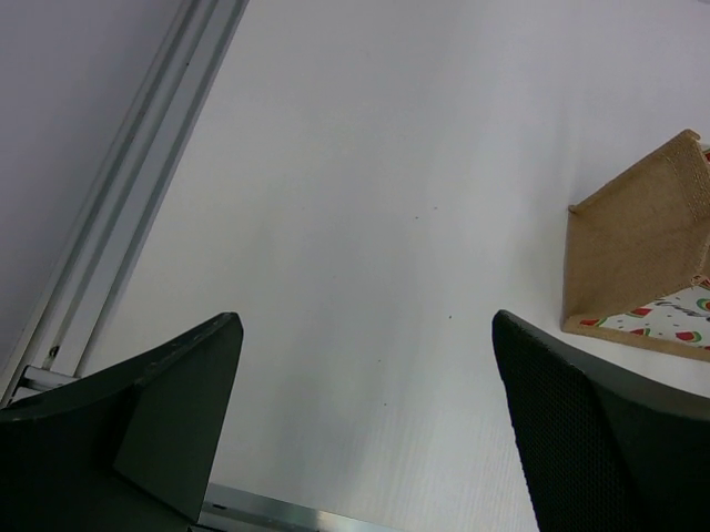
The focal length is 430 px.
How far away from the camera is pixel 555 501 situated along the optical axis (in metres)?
0.100

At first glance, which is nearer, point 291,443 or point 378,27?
point 291,443

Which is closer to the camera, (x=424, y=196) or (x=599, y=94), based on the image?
(x=424, y=196)

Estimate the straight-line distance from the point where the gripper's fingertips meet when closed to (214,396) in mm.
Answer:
53

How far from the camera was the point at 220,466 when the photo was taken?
0.369 m

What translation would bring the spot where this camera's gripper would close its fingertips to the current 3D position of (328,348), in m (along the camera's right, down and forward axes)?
(-0.030, 0.057, 0.254)

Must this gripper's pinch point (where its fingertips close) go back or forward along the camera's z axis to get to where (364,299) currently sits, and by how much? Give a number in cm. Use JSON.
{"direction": "forward", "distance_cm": 26.9}

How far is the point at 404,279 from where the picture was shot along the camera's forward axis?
427mm

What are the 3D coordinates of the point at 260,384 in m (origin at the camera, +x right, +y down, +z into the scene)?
(-0.091, 0.106, 0.390)

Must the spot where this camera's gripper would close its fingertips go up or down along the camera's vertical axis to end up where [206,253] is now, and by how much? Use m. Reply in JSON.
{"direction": "up", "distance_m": 0.032}

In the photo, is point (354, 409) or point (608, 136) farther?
point (608, 136)

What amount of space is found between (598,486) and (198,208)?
420 mm

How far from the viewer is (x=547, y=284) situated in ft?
1.437

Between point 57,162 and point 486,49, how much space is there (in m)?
0.484

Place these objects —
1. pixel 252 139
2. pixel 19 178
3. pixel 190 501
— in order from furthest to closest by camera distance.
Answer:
1. pixel 252 139
2. pixel 19 178
3. pixel 190 501

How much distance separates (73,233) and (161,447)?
1.400ft

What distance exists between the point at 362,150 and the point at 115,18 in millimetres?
287

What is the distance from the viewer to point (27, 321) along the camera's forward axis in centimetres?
40.8

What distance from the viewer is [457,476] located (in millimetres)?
381

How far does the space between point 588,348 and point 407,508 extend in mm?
229

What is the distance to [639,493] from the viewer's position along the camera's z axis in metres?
0.069

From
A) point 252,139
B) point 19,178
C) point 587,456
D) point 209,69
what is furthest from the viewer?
point 209,69

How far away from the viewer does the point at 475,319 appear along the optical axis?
1.384 ft

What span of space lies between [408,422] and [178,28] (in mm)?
518

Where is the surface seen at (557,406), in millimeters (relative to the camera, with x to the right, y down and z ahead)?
(45, 32, 98)

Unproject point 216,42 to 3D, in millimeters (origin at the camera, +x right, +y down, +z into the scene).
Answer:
(-169, -264, 505)

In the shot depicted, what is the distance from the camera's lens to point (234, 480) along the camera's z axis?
0.367 metres
